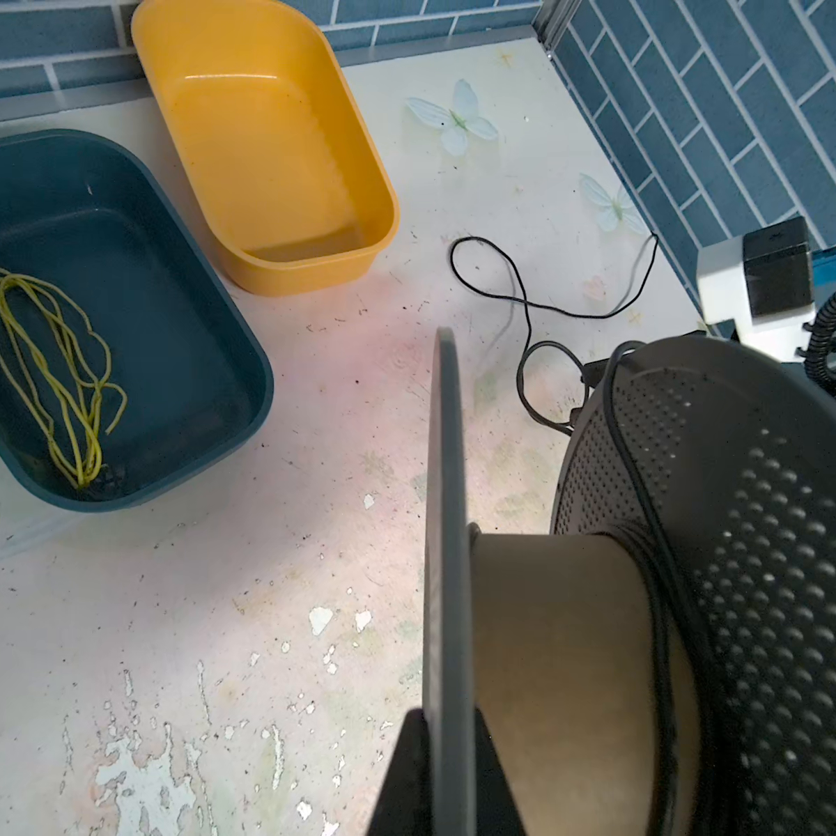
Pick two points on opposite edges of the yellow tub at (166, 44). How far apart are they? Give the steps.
Actual span ≈ 16.7 cm
Edge pixels: (182, 165), (354, 99)
Span in the image = √((354 - 182)² + (165 - 99)²) = 184 px
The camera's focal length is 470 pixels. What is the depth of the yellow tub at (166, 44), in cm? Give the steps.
Distance from the camera = focal length · actual span / span in the image = 470 · 16.7 / 184 = 42.7 cm
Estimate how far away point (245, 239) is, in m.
0.43
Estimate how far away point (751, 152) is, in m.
0.59
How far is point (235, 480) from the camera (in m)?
0.38
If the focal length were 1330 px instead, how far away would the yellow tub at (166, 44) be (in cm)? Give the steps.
Distance from the camera = focal length · actual span / span in the image = 1330 · 16.7 / 184 = 120.7 cm
